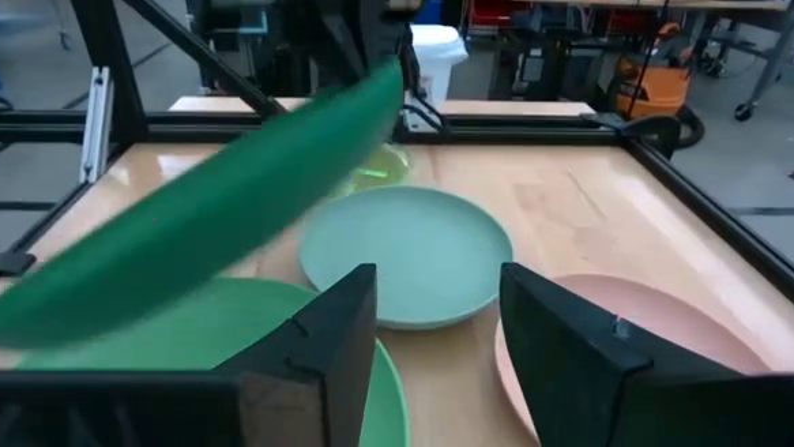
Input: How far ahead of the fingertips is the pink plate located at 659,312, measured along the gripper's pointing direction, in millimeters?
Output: 218 millimeters
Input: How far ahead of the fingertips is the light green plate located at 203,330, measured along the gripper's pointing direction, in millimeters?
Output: 168 millimeters
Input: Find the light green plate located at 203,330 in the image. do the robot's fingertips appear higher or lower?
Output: higher
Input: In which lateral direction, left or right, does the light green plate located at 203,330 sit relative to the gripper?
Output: left
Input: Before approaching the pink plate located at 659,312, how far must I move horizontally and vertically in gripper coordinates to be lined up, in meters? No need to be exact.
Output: right by 0.21 meters, down by 0.16 meters
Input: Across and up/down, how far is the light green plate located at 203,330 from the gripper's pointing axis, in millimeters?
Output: left by 147 millimeters, down by 139 millimeters
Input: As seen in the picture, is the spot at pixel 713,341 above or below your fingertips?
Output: below
